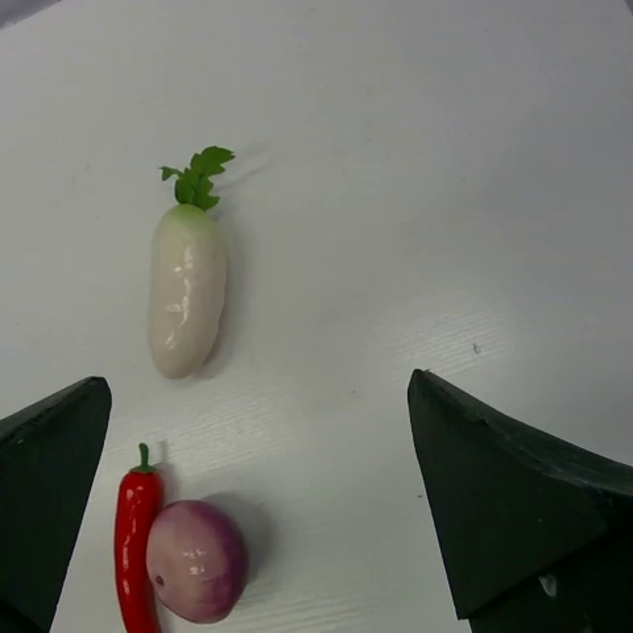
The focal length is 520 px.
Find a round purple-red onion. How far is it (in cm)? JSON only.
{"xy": [198, 559], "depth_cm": 31.7}
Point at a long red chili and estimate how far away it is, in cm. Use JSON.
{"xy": [143, 488], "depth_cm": 37.5}
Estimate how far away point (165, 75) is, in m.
0.47
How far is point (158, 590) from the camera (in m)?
0.33
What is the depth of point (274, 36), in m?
0.46
